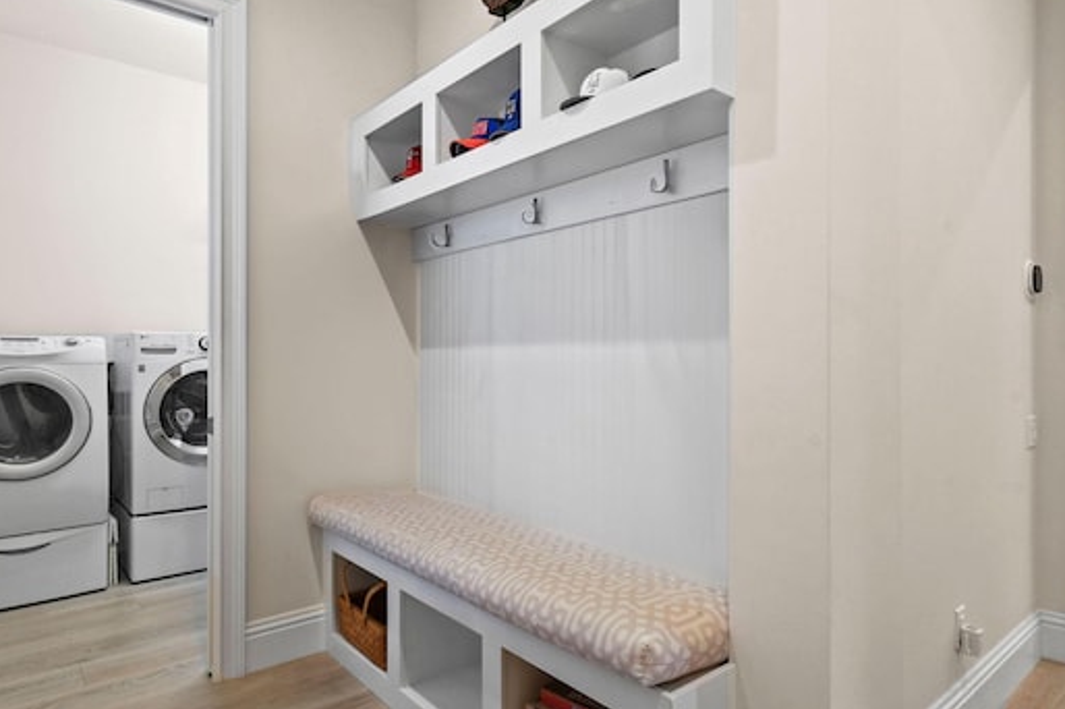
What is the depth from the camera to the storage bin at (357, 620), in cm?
224.2
